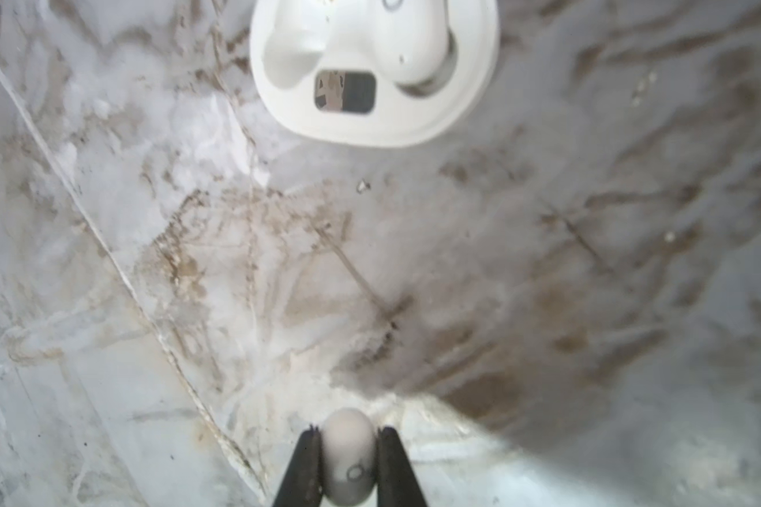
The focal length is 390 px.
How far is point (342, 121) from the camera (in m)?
0.089
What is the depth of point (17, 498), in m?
0.292
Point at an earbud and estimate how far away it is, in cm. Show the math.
Location: (409, 23)
Endpoints: (369, 21), (446, 12)
Apparent span = sqrt((446 - 369)^2 + (21 - 12)^2) = 78 px
True span: about 1.6 cm
Distance from the camera = focal length * true span / apparent span = 390 * 1.6 / 78 = 8.0 cm
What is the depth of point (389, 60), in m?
0.080
